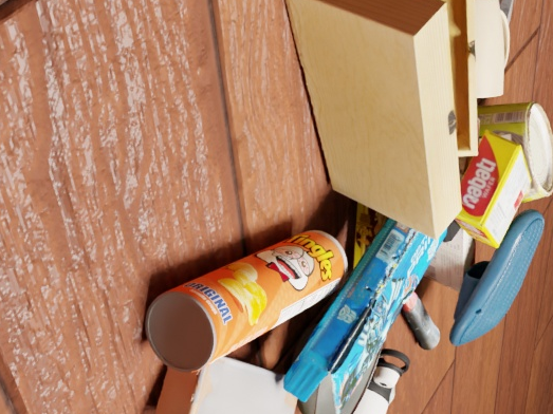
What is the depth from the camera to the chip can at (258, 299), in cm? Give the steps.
Opposite edges: (149, 345), (342, 245)
Physical size across the line of sight: about 17.8 cm
Size in pixels = sqrt((342 - 149)^2 + (345 - 245)^2) = 217 px
Focal length: about 970 px
Depth = focal length * physical size / size in pixels = 970 * 17.8 / 217 = 79.6 cm
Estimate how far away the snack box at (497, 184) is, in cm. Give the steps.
Opposite edges: (516, 143), (472, 238)
Physical size across the line of sight: about 11.2 cm
Size in pixels = sqrt((516 - 472)^2 + (238 - 143)^2) = 105 px
Depth = focal length * physical size / size in pixels = 970 * 11.2 / 105 = 103.5 cm
